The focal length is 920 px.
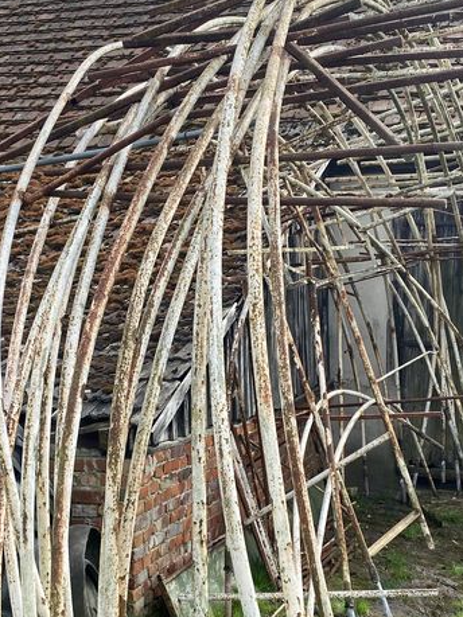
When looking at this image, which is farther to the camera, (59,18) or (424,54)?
(59,18)

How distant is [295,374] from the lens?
739 centimetres

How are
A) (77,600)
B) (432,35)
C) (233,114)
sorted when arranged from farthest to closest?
(432,35), (77,600), (233,114)

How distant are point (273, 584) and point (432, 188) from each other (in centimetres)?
252

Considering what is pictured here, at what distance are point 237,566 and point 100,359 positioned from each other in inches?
129

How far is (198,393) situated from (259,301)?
15.2 inches

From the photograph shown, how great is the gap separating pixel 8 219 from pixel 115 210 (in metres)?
3.23

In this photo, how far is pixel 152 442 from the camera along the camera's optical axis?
16.8ft

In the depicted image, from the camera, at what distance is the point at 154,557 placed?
5.14 metres

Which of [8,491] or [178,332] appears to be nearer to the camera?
[8,491]

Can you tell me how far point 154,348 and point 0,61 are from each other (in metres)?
6.08

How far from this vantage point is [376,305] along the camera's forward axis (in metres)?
8.78

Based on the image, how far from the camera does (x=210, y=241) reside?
2395 millimetres

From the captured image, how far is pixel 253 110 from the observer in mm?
2826

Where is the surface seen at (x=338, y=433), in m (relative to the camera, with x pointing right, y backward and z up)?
(0.93, -8.00, -1.10)

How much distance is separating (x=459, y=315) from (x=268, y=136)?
616 centimetres

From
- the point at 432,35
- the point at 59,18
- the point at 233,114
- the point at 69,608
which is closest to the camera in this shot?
the point at 69,608

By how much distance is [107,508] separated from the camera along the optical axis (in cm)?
230

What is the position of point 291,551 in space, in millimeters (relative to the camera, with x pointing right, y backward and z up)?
(137, -2079, -559)

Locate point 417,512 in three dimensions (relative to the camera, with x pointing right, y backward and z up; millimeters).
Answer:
(1081, -5333, -1193)

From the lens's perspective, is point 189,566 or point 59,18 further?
point 59,18

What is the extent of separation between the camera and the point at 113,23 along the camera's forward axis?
10.4 m

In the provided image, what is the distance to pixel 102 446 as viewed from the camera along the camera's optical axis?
5068 mm
